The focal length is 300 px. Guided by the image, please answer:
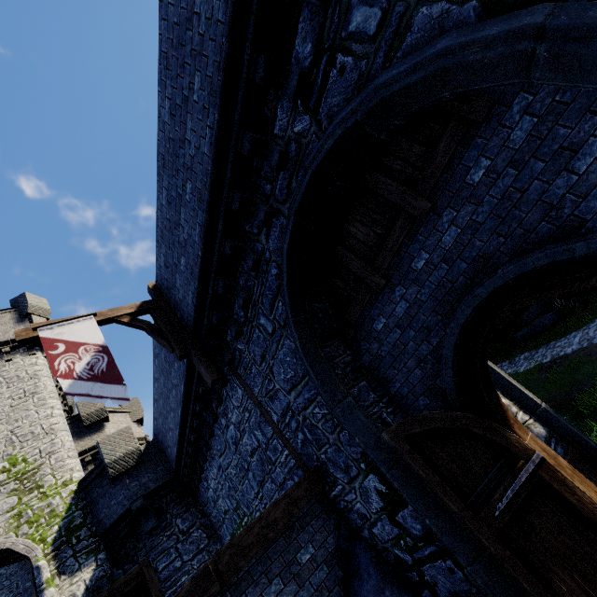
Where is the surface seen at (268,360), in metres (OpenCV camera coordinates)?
(-0.67, 1.36, 6.56)

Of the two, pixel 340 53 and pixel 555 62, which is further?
pixel 340 53

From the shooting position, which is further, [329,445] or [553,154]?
[329,445]

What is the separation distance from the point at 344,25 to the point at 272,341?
16.7ft

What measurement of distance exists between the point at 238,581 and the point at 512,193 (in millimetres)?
6951

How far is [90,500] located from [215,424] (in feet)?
28.4

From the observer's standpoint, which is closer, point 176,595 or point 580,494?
point 580,494

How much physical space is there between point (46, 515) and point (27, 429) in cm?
425

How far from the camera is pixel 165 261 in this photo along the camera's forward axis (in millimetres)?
8250

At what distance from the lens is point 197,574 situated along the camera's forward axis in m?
4.52

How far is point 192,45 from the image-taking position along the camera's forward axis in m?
5.01

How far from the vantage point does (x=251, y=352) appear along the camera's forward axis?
7000 millimetres

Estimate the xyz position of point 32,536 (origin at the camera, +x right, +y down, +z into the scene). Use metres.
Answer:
(-10.46, 9.36, 11.72)

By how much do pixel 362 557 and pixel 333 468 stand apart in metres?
1.48

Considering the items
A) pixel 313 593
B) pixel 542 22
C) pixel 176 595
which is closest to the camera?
pixel 542 22

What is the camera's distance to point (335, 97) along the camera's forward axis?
3879 mm

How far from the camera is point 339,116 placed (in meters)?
3.73

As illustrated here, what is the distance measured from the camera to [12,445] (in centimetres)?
1371

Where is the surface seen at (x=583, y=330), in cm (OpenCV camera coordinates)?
(1342, 152, 1405)

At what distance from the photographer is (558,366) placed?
1286cm

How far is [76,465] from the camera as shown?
1400 centimetres

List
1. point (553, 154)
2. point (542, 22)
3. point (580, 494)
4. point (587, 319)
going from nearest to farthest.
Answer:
point (542, 22)
point (553, 154)
point (580, 494)
point (587, 319)

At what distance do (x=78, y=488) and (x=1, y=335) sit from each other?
33.7 feet
